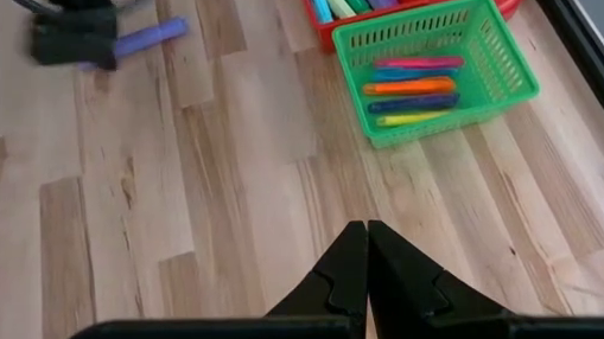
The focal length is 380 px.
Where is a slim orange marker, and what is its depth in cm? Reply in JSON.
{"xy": [439, 84], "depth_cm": 37.0}
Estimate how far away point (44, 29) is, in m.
0.259
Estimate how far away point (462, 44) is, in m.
0.394
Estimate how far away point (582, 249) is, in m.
0.326
